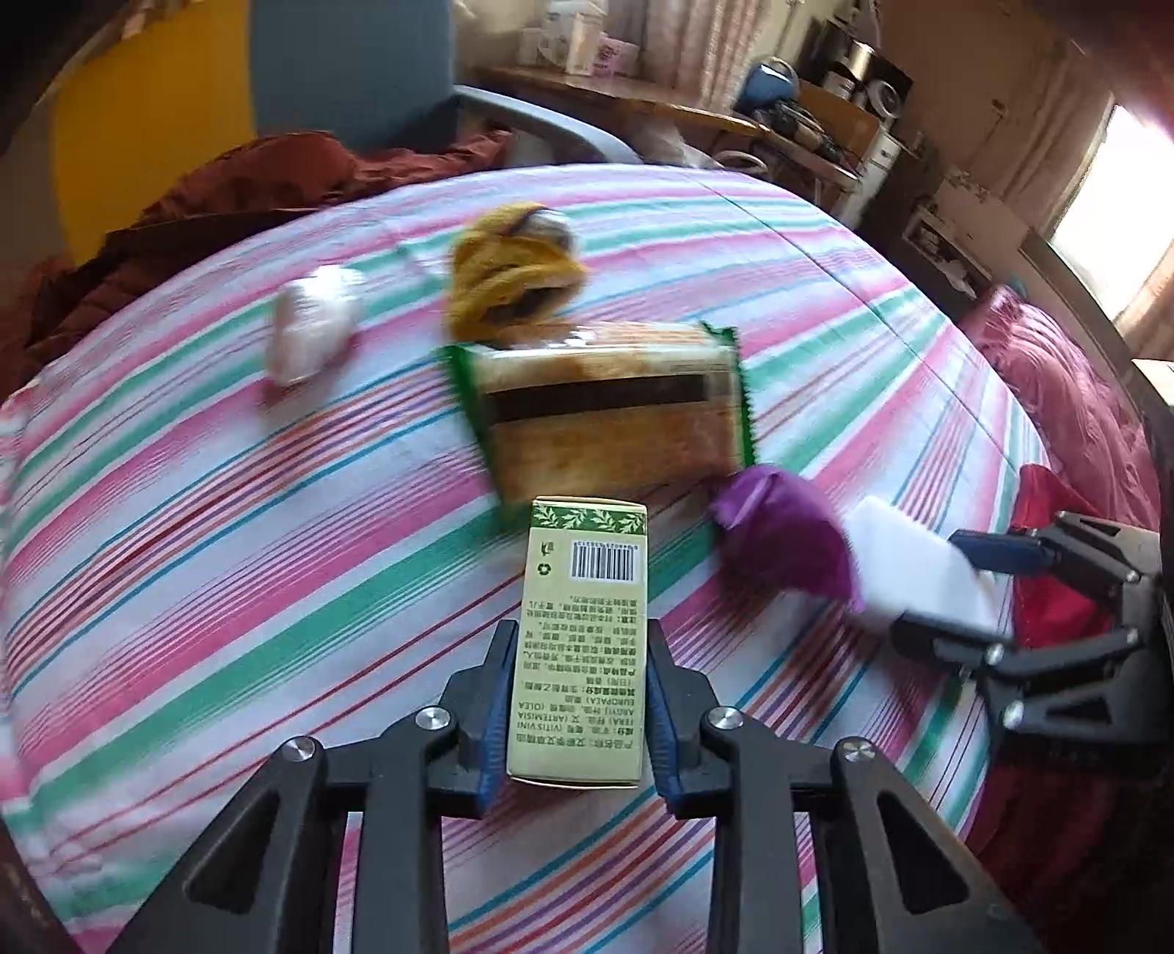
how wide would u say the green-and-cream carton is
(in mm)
Around 29mm.
